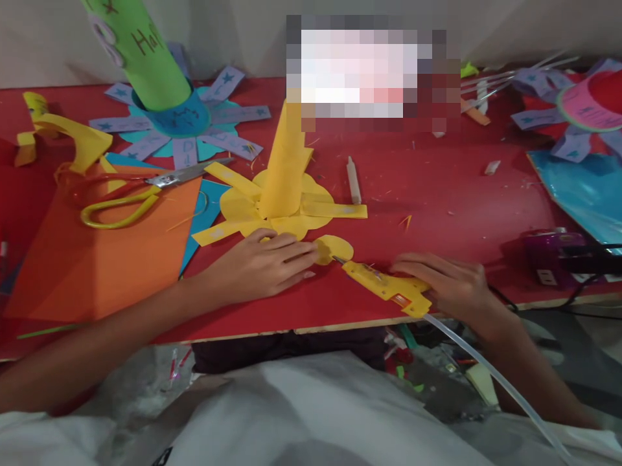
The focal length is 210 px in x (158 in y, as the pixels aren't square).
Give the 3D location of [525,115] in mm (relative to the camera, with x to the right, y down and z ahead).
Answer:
(341, -253, 394)

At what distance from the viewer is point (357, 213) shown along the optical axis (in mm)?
328

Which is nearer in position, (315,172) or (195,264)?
(195,264)

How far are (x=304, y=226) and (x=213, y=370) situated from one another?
1.237 feet

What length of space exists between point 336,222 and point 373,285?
0.127 meters

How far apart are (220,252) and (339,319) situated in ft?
0.684

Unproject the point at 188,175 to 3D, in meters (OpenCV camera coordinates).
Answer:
(-0.186, -0.116, 0.289)

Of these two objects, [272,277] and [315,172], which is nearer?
[272,277]

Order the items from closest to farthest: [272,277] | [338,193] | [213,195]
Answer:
[272,277] < [213,195] < [338,193]

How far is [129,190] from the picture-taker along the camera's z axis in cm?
26.7

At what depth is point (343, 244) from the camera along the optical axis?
12.14 inches

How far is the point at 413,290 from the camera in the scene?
0.824 feet

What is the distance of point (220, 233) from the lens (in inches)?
10.70

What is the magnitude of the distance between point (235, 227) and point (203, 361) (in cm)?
35.0

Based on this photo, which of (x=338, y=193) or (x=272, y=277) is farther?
(x=338, y=193)

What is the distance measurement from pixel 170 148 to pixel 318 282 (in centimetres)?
35.9

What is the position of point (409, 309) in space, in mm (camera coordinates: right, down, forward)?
(101, 106, 234)

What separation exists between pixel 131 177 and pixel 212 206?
136 millimetres

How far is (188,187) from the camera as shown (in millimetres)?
289

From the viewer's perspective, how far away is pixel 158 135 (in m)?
0.301

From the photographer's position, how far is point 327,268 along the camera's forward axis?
30.0cm

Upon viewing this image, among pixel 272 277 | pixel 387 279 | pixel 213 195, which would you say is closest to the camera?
pixel 272 277

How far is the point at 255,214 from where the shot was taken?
0.293 metres
